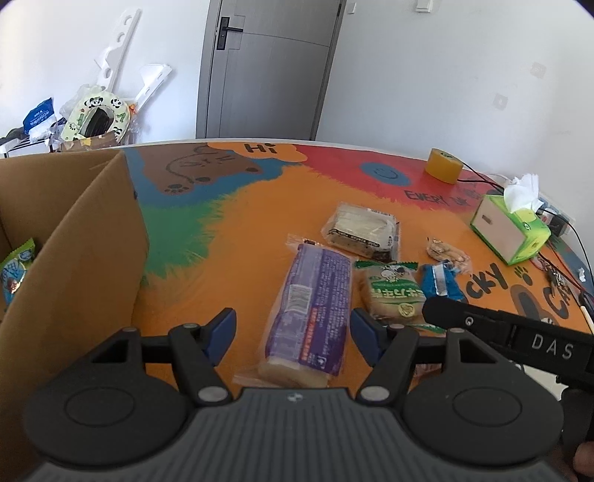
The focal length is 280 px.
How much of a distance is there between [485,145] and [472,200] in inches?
18.11

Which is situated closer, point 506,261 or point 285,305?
point 285,305

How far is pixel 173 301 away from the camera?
7.15 inches

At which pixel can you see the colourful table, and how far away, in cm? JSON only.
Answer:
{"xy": [241, 222], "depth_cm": 26.8}

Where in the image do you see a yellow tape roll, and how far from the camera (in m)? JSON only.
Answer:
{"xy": [443, 165], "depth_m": 0.488}

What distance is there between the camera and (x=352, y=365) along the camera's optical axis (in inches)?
6.63

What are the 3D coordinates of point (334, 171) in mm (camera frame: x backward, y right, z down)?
(-409, 62, -117)

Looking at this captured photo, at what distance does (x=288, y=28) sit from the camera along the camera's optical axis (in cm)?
135.4

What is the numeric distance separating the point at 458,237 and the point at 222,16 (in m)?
1.744

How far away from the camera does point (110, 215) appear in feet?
0.385

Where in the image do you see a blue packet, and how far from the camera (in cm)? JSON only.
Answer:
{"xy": [439, 279], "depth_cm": 21.3}

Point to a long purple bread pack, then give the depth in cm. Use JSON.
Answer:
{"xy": [312, 307], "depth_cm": 16.4}

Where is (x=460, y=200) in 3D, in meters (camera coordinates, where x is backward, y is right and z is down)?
(-0.447, 0.313, -0.091)

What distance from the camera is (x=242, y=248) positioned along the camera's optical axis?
0.782ft

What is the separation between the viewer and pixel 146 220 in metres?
0.245

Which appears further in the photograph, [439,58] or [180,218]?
[439,58]

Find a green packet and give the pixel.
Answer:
(14, 274)

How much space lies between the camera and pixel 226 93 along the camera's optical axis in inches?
60.75

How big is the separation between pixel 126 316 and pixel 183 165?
0.269 meters

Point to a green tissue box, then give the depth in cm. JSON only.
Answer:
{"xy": [509, 230], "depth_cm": 29.3}

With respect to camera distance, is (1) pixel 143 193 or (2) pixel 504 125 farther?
(2) pixel 504 125

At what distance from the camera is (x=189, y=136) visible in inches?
64.49

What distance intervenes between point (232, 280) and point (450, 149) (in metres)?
1.000
